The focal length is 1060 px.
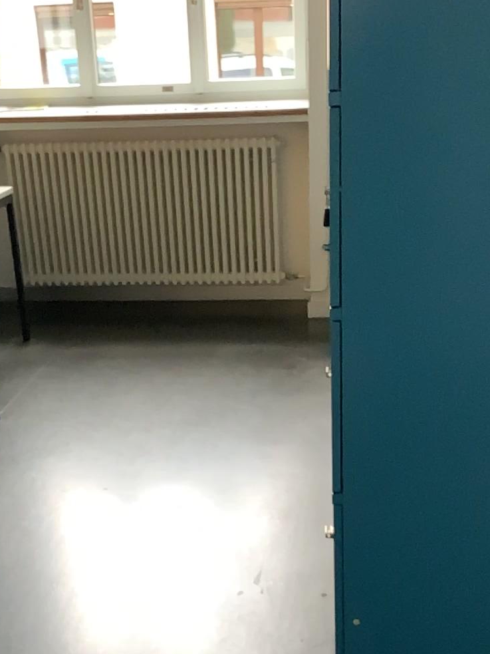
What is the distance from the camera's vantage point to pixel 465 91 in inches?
79.6

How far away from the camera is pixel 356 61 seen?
203 centimetres

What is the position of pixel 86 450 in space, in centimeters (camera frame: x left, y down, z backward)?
(57, 45, -381)

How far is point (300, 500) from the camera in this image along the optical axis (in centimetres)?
338

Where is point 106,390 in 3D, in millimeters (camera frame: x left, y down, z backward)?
(573, 266, -4402)

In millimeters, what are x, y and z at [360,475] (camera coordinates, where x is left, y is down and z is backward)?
(-249, 319, -2270)

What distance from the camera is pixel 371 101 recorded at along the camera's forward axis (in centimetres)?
205

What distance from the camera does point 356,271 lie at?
2143mm

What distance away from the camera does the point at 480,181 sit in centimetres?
207

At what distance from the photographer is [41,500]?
3.43 m

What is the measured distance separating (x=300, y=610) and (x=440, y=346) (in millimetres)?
950

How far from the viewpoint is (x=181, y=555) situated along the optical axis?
3057 mm

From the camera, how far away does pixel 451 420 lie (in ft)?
7.28
